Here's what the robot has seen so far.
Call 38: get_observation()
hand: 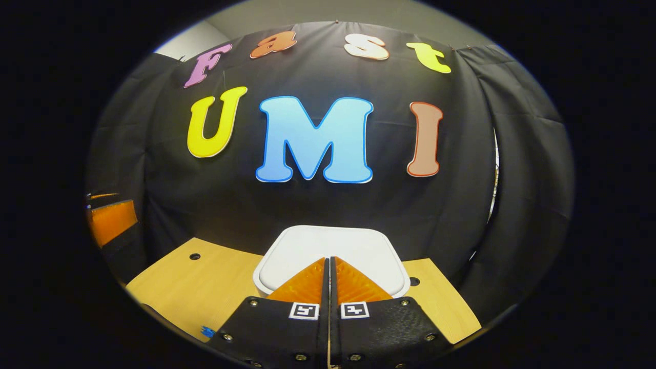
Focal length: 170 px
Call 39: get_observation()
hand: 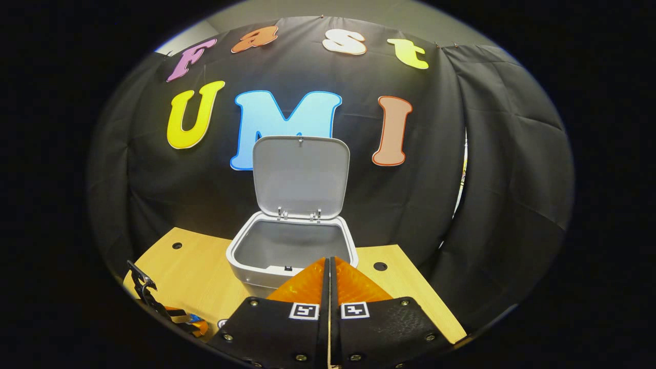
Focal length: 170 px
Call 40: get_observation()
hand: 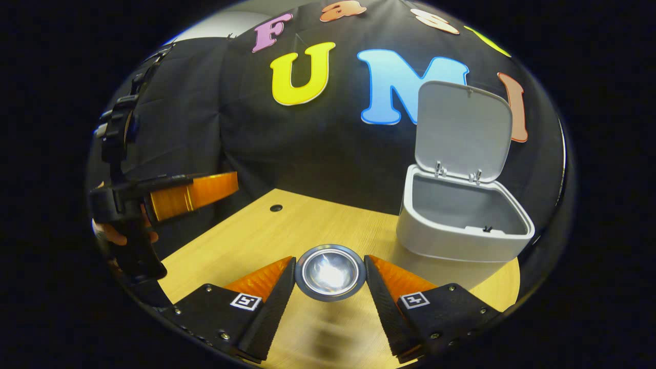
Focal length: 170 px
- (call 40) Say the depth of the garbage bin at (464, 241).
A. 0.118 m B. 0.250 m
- A
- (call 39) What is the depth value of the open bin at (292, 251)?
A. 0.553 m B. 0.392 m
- B
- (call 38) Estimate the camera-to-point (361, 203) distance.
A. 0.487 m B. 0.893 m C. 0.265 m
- A
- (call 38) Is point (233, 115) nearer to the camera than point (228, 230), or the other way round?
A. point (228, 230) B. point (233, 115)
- B
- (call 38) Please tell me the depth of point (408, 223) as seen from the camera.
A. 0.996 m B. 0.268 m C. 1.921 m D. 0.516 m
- D
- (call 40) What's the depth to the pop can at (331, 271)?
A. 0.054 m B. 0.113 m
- B
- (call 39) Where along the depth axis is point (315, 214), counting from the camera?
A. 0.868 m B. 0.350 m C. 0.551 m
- B
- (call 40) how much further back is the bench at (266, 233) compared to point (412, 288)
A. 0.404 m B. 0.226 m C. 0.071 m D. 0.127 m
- A
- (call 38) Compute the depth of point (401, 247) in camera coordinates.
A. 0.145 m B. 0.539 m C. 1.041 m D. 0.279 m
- B
